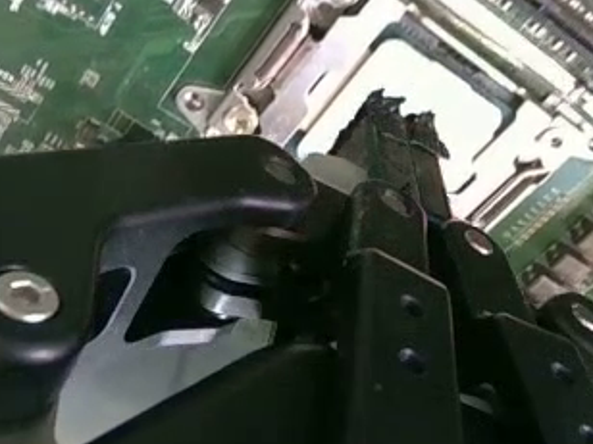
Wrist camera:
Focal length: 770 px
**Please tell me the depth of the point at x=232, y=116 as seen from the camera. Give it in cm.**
20.1 cm

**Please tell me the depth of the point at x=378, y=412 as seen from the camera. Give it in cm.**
7.3 cm

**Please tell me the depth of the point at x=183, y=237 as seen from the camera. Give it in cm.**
9.8 cm

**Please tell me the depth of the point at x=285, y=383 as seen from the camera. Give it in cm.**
8.2 cm

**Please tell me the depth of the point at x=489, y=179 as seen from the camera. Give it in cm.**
20.5 cm

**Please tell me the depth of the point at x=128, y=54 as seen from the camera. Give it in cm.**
19.9 cm

